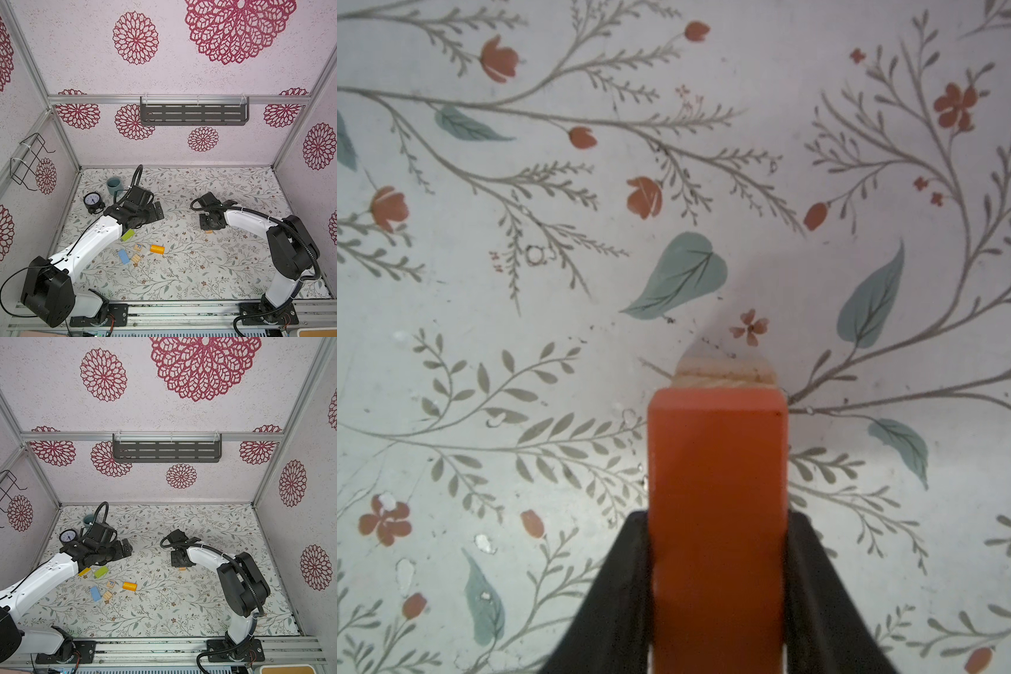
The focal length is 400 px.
Prompt: How much should the hand move in the plane at right angles to the fingers to point right at the orange-red block seen at (x=717, y=456) in mm? A rough figure will do.
Response: 1 right / 26 up

Prompt: Quick one: depth of the orange-red block seen at (x=717, y=456) in mm? A rough figure will do.
Response: 82

